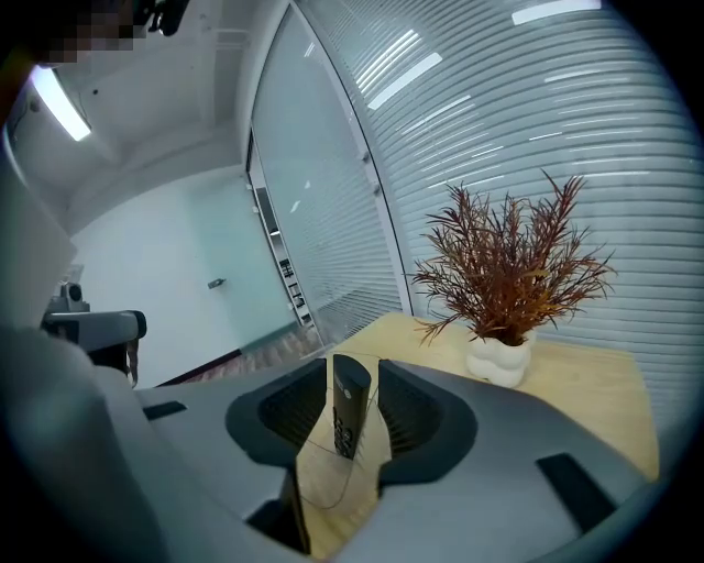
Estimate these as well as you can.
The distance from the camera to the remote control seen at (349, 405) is 112 millimetres.
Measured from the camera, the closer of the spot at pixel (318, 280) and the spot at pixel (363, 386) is the spot at pixel (363, 386).
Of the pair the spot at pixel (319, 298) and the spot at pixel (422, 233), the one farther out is the spot at pixel (319, 298).
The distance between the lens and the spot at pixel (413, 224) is 384 millimetres.
